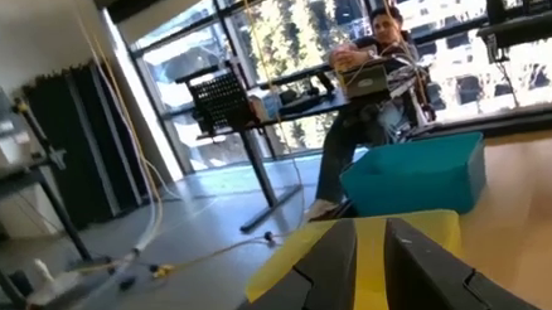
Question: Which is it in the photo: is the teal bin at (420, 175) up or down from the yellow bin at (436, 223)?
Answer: up

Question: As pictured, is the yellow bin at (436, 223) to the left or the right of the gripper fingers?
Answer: right

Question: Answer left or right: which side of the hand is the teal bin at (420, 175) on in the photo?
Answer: right

